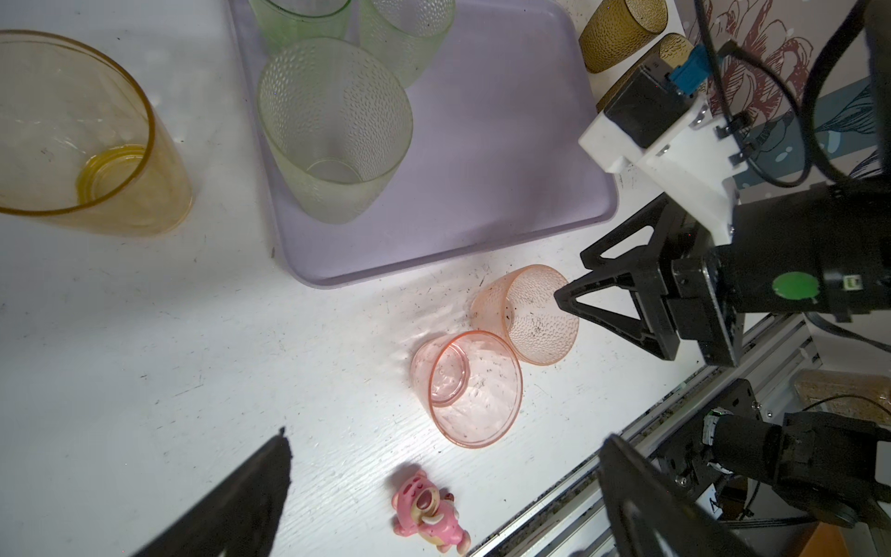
Suppose an object were set at the exact midpoint of the amber tumbler at (91,163) and the small frosted tumbler at (465,368). Would it show up right of the amber tumbler at (91,163) in the image? Return JSON.
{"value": "yes"}
Would cropping away the right half of this picture keep the amber tumbler at (91,163) in view? Return JSON.
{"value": "yes"}
With pixel rows counted downward from the top edge, which has the smaller row number, the small frosted tumbler at (465,368) or the amber tumbler at (91,163)? Return JSON.
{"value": "the amber tumbler"}
